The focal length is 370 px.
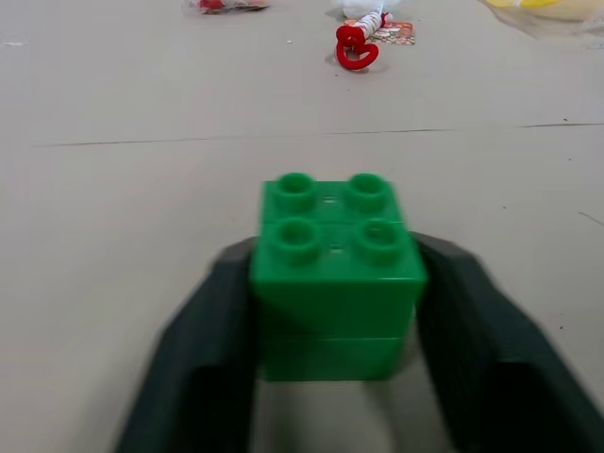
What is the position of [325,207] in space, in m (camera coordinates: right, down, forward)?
(0.005, -0.005, 0.088)

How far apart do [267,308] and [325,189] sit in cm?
3.5

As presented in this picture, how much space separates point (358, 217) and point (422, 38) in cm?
28.0

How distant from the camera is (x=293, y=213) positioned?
0.09 metres

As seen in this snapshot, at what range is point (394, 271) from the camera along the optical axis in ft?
0.24

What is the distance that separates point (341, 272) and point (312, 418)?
0.112 ft

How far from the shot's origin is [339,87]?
0.24m

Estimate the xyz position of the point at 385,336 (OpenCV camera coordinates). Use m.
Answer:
(0.018, 0.024, 0.081)

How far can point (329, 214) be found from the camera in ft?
0.28

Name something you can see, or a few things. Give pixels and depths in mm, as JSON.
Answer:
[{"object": "green cube", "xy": [334, 275], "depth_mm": 71}]

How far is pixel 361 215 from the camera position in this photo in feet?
0.28

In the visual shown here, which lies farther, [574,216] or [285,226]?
[574,216]

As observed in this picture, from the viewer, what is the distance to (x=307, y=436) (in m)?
0.08

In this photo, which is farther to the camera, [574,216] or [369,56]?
[369,56]

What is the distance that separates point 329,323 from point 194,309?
28 millimetres

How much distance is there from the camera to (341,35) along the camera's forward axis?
9.95 inches

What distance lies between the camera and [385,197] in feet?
0.29

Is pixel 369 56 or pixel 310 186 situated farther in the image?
pixel 369 56
